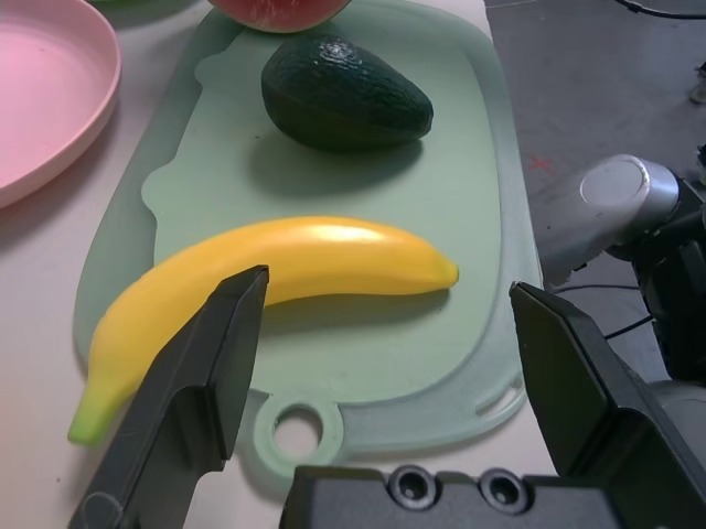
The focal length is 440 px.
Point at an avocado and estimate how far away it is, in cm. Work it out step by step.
Position in the image: (332, 94)
Edge pixels: (267, 63), (417, 138)
Span in the image = sqrt((417 - 267)^2 + (138 - 63)^2) = 168 px
Actual span ≈ 8.6 cm
Depth = focal length * actual span / span in the image = 440 * 8.6 / 168 = 22.5 cm
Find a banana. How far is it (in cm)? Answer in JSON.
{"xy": [317, 256], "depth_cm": 17.6}
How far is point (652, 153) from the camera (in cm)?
118.8
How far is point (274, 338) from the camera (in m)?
0.189
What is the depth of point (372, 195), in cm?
23.9
